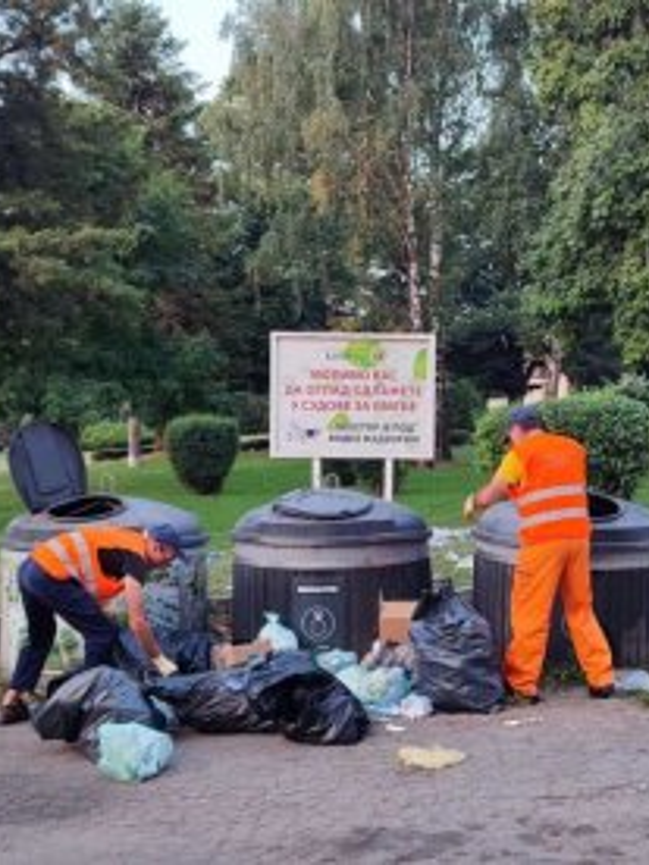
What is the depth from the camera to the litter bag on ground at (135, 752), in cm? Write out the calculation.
Opposite edges: (95, 748), (174, 748)
True size across the view ≈ 34.2 cm
Size in the image = 174 - 95 = 79 px
Focal length ≈ 1360 px
Distance = focal length * true size / size in the image = 1360 * 34.2 / 79 = 588.8 cm
